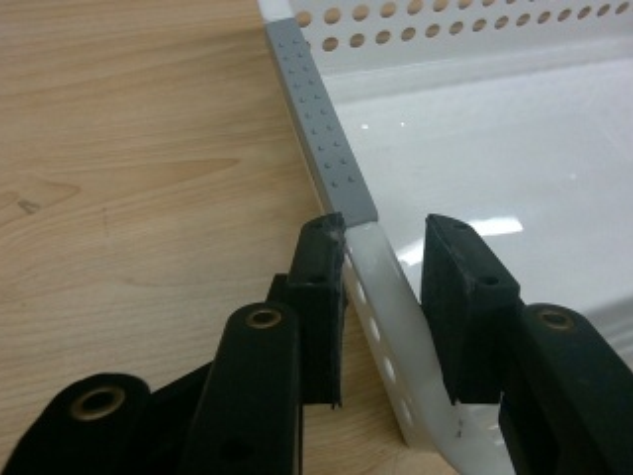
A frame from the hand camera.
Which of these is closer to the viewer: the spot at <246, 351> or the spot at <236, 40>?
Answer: the spot at <246, 351>
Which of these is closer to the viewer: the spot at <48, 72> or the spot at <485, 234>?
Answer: the spot at <485, 234>
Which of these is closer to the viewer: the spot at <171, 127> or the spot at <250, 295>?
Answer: the spot at <250, 295>
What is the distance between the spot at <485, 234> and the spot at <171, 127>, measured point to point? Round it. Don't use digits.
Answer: sixteen centimetres
